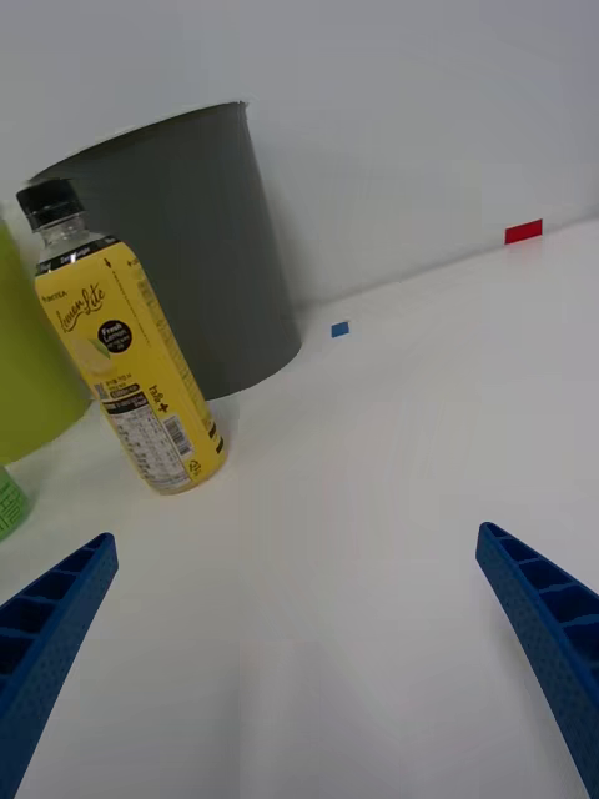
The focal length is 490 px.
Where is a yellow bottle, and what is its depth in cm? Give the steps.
Location: (131, 362)
Endpoints: (42, 188), (192, 487)
Size in pixels = sqrt((192 - 42)^2 + (487 - 188)^2) = 335 px
True size: about 20.2 cm
Distance from the camera = focal length * true size / size in pixels = 490 * 20.2 / 335 = 29.5 cm
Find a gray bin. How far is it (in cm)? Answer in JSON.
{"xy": [187, 250], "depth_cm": 39.9}
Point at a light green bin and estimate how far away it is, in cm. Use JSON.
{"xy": [25, 362], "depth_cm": 49.2}
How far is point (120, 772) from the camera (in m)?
0.182
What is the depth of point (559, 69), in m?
0.502
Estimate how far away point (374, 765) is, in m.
0.156
